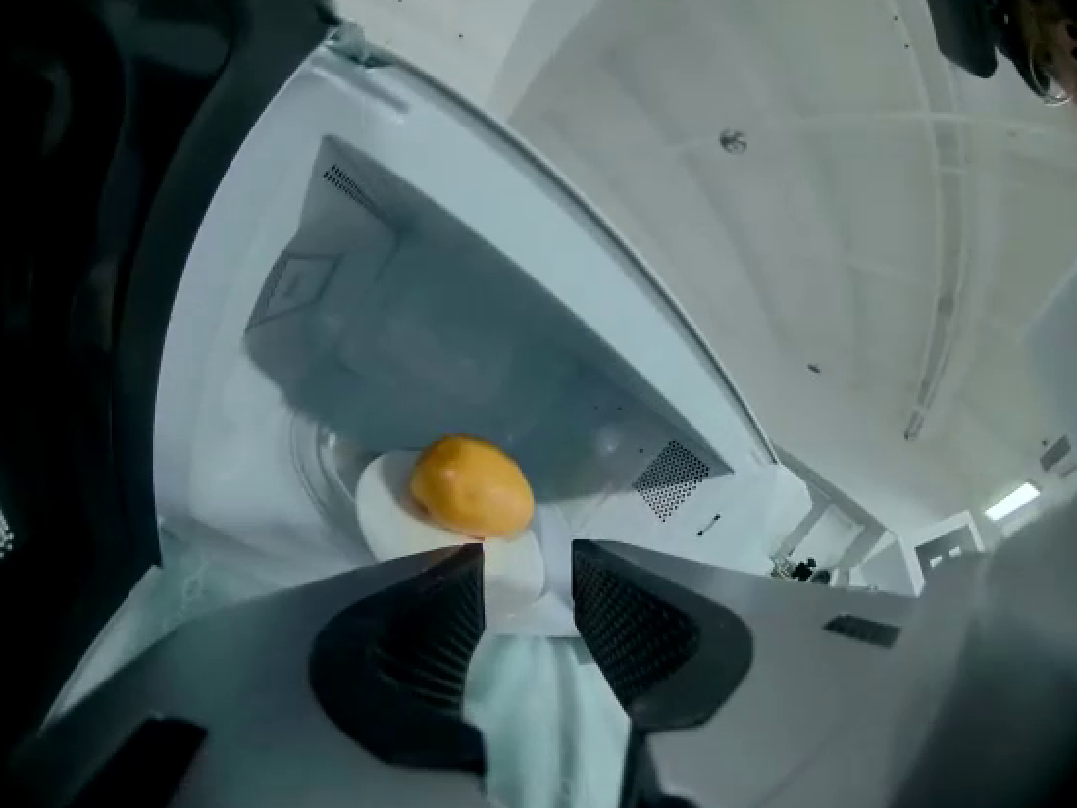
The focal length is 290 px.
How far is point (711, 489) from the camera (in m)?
0.196
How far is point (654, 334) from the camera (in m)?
0.114
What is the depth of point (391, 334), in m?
0.319
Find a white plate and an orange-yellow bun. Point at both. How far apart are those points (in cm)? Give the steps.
White plate: pixel (381, 491), depth ≈ 18.3 cm
Orange-yellow bun: pixel (469, 487), depth ≈ 17.7 cm
Gap in the image plane ≈ 6.2 cm
Depth gap = 18.3 - 17.7 = 0.6 cm
Total distance = √(gap in the image plane² + depth gap²) = √(6.2² + 0.6²) = 6.2 cm
